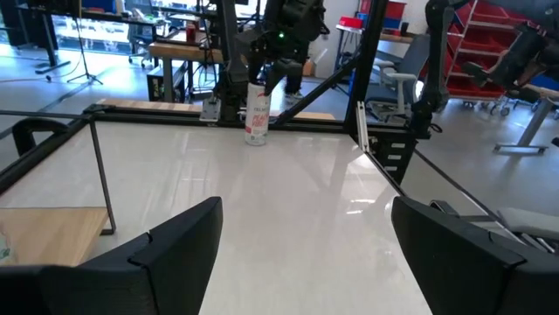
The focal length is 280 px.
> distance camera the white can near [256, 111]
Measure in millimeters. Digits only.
708
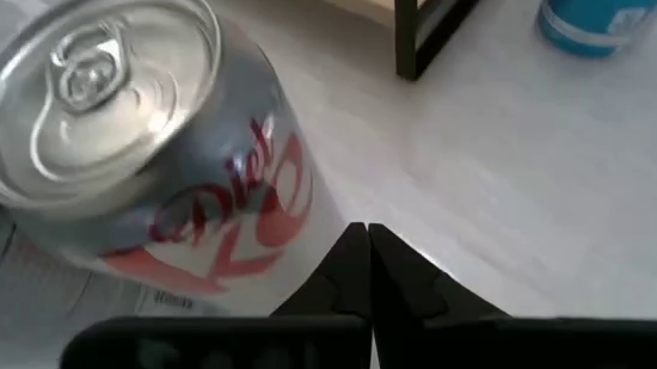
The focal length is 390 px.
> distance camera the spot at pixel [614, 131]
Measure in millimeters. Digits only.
182
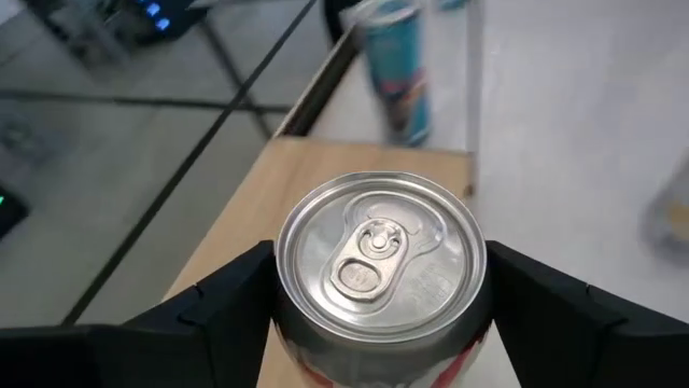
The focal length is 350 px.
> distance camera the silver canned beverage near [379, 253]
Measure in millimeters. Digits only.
89
